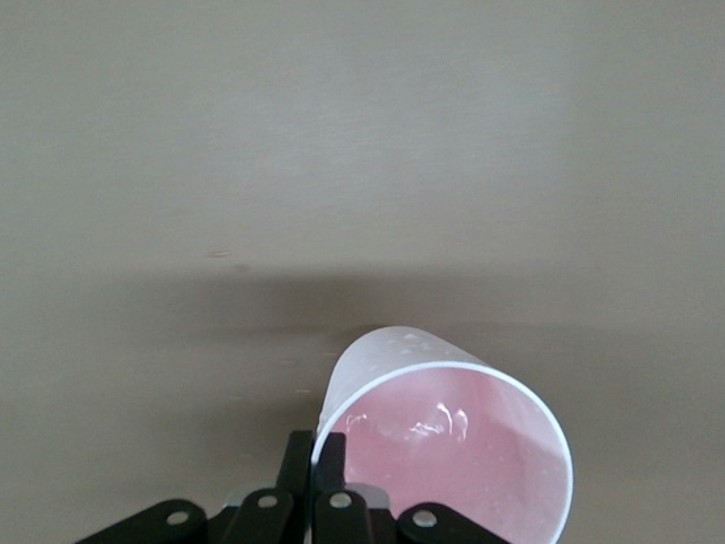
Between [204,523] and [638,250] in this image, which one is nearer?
[204,523]

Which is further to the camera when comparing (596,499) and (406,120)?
(596,499)

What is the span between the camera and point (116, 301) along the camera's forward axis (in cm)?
24.2

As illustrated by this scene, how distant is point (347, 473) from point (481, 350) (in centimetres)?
9.1

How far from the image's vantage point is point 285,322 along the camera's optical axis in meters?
0.246

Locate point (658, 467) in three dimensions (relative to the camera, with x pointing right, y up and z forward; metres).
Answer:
(0.151, -0.099, 0.262)

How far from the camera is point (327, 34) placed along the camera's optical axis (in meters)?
0.232

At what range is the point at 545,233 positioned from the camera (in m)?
0.246

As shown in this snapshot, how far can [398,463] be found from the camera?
21.6 cm

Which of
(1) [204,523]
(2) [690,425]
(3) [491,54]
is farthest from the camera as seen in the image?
(2) [690,425]

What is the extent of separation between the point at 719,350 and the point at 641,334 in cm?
4.1

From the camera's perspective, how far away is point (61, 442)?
0.248 m

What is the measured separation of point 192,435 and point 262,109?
16.2 cm

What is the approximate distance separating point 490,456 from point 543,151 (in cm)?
14.1

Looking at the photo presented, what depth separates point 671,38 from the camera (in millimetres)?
239

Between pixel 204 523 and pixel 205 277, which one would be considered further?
pixel 205 277

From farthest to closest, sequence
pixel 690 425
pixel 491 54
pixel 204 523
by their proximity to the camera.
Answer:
pixel 690 425 → pixel 491 54 → pixel 204 523

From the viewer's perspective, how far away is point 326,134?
23.7 centimetres

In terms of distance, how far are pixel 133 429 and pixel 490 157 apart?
219 mm

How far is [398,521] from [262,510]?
31mm

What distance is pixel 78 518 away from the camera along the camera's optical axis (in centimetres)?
25.3

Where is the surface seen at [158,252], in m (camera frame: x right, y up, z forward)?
(-0.098, 0.009, 0.240)

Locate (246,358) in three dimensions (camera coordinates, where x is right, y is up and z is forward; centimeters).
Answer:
(-5.7, -4.2, 24.7)
